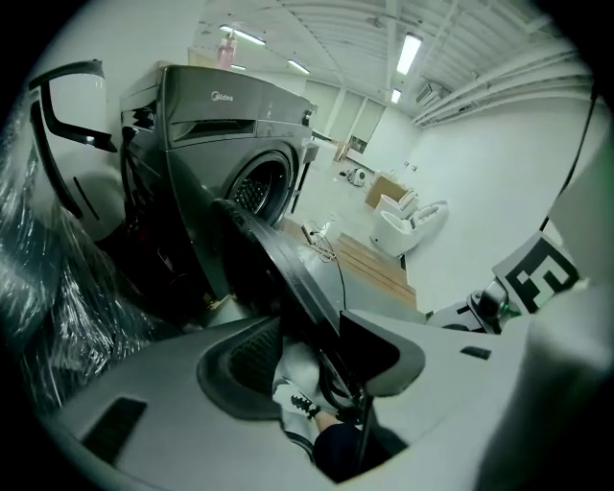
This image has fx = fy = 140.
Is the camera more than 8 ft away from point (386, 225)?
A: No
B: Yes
A: No
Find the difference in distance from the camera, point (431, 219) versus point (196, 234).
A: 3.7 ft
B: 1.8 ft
A: 3.7 ft
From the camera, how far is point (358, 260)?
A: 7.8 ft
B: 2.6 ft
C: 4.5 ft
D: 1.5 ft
C: 4.5 ft
